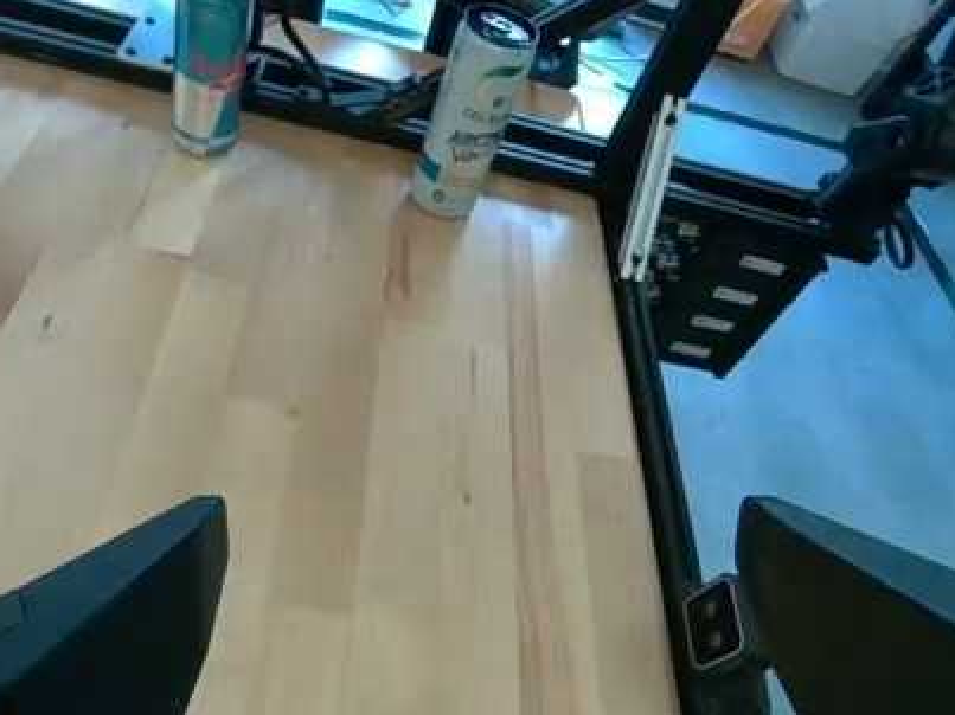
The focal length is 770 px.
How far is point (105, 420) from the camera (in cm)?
44.8
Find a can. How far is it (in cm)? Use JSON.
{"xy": [496, 41], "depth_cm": 52.3}
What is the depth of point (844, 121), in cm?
302.9
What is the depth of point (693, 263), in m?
0.750
